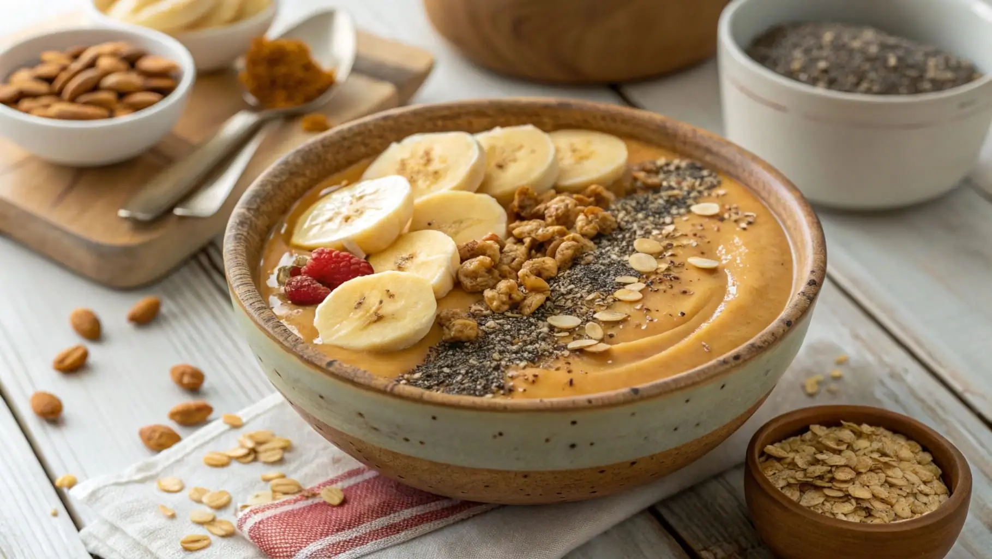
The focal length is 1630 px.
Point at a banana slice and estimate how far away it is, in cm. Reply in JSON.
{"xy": [377, 312], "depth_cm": 43.6}
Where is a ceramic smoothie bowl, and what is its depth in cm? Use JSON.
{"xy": [566, 401], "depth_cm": 39.8}
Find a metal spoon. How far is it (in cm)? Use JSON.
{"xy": [246, 122], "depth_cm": 60.2}
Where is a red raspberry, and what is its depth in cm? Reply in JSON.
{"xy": [335, 267], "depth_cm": 45.8}
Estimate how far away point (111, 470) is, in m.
0.478
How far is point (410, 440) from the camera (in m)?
0.412
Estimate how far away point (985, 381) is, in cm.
50.3
